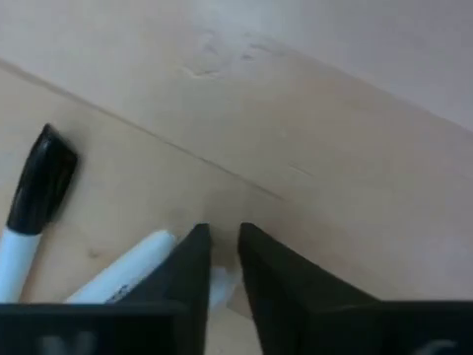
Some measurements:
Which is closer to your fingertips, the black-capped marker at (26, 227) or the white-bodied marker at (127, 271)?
The white-bodied marker.
